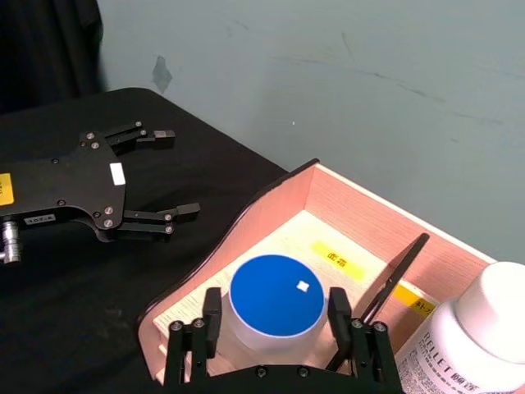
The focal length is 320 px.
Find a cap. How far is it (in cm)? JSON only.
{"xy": [489, 309], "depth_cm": 12.9}
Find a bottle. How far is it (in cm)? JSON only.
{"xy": [467, 348], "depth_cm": 14.0}
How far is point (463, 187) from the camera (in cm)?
35.2
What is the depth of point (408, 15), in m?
0.318
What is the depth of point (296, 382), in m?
0.101
